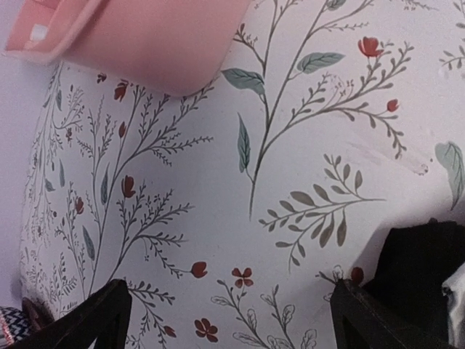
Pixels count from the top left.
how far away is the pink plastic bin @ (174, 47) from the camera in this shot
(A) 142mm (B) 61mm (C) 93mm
C

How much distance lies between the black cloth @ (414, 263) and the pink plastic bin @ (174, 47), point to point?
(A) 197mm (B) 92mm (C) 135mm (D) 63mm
C

